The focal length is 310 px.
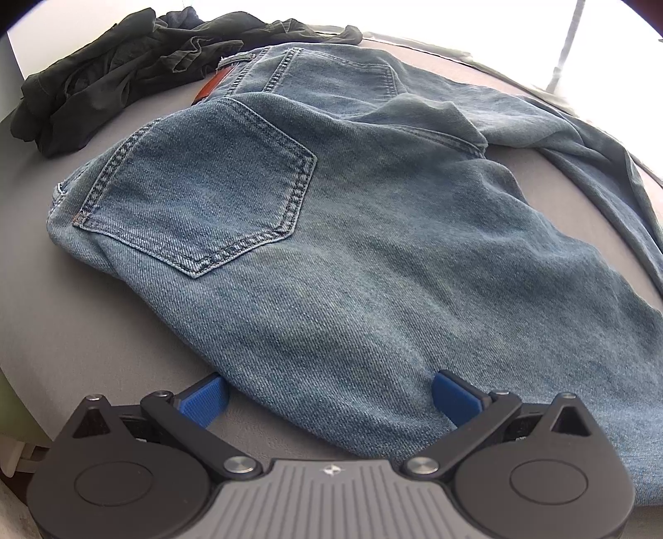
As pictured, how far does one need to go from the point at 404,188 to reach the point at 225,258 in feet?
0.424

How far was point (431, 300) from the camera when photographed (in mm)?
166

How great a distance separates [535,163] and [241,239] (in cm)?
31.6

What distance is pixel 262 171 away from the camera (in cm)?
19.7

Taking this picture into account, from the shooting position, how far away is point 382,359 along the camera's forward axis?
138mm

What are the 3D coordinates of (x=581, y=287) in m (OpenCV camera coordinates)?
(0.182, -0.011, 0.170)

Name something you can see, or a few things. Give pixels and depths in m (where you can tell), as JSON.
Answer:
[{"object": "jeans", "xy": [332, 232], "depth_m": 0.182}, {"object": "dark garment", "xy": [116, 71]}]

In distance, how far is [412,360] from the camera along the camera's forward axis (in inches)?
5.67

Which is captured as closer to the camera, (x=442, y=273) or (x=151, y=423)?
(x=151, y=423)

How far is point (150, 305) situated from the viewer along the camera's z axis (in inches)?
5.53

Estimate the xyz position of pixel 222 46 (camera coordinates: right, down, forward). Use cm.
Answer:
(-15.8, -37.4, 31.7)

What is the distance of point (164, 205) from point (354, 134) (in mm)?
141

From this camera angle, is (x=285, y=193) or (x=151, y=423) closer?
(x=151, y=423)

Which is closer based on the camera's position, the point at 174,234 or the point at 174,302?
the point at 174,302

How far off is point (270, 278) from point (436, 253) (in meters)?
0.100

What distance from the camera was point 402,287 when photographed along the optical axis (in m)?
0.168

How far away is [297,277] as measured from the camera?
155mm

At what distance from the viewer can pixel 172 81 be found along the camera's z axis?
0.322 metres
